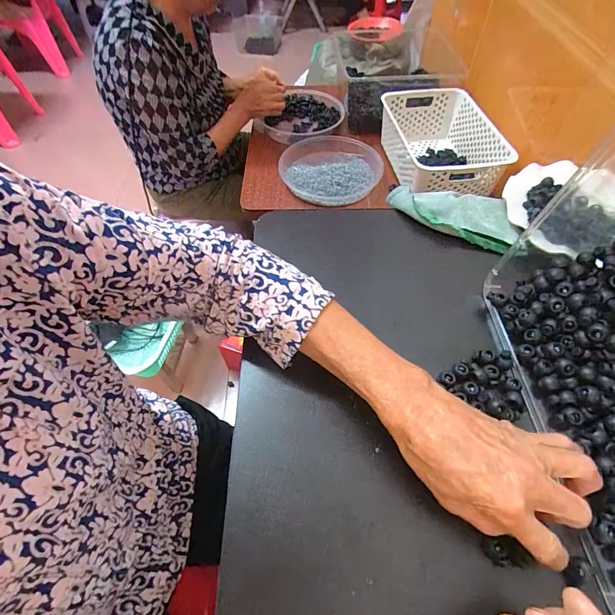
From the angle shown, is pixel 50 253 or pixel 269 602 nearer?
pixel 50 253

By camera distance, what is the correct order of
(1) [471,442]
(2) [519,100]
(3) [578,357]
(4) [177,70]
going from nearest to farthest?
(1) [471,442], (3) [578,357], (4) [177,70], (2) [519,100]

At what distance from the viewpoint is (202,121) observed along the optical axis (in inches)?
36.57

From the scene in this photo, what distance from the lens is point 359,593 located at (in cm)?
24.9

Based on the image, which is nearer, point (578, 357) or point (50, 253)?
point (50, 253)

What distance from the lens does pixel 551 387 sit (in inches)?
12.32

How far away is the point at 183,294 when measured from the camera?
0.315 m

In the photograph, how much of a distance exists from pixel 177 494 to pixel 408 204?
0.441 meters

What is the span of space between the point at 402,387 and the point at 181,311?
20.2 cm

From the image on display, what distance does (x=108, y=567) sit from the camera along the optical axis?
0.918 ft

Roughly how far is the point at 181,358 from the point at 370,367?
107.7 cm

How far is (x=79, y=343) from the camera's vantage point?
257mm

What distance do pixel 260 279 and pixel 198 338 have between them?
39.99 inches

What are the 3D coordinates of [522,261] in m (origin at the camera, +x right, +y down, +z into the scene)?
(0.250, -0.054, 0.420)

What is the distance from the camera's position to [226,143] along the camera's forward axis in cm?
109.4

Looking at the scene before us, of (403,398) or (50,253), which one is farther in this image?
(403,398)

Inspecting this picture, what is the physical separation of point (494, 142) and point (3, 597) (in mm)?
993

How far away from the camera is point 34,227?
206mm

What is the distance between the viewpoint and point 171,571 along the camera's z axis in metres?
0.351

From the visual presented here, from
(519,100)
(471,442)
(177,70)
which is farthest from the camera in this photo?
(519,100)

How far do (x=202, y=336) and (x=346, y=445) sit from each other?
40.24 inches

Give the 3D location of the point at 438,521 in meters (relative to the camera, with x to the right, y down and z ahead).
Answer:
(0.098, 0.162, 0.273)

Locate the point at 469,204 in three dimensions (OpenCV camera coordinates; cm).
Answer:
(20.8, -13.3, 46.4)
